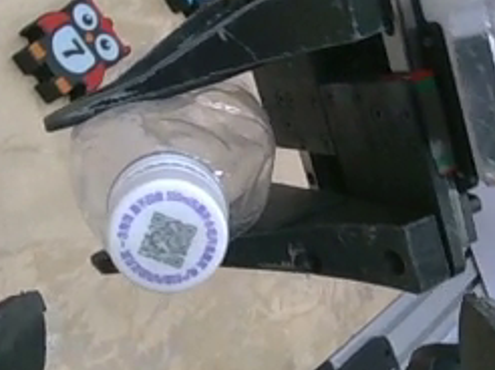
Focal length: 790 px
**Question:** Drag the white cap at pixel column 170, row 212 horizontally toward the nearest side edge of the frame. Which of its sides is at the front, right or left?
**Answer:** left

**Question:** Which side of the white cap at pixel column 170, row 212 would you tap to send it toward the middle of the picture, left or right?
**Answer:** left

